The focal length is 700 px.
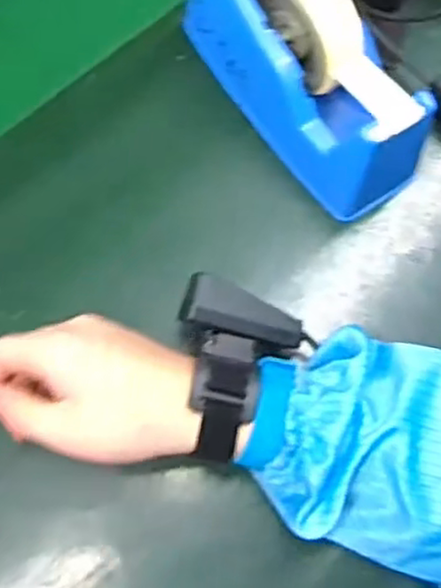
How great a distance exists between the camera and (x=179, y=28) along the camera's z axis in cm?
52.2

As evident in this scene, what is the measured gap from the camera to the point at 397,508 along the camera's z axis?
373 millimetres

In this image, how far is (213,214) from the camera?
497 millimetres

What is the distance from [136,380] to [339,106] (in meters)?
0.221

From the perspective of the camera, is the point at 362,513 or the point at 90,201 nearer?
the point at 362,513

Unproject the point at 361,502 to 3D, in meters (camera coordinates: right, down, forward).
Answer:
(0.074, 0.106, 0.388)

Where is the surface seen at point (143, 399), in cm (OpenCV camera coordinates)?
(-3.9, 5.2, 37.1)

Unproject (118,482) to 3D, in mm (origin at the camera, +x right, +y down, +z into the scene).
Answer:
(-62, 112, 450)

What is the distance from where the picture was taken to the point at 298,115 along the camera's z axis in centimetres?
44.3

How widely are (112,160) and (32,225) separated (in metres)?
0.072

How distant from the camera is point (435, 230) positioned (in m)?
0.481

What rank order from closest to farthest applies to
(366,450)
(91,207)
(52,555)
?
(366,450) < (52,555) < (91,207)

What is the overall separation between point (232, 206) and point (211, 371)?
6.33 inches

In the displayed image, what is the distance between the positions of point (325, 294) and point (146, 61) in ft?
0.723

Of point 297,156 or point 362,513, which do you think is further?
point 297,156

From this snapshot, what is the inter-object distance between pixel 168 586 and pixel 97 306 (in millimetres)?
170

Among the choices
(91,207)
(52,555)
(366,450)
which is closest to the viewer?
(366,450)

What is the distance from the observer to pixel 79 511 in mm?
447

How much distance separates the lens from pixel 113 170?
1.612 feet

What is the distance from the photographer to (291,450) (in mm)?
368

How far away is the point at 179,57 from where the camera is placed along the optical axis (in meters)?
0.518

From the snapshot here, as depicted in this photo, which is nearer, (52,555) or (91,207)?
(52,555)
